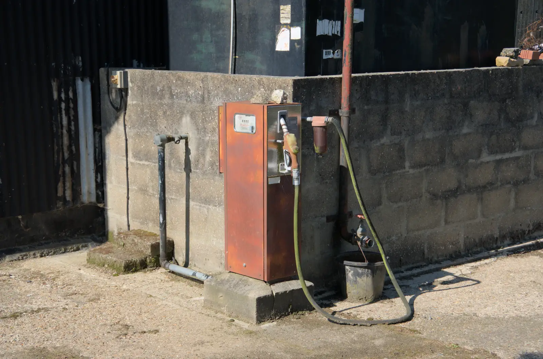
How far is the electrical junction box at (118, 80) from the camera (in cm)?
735.2
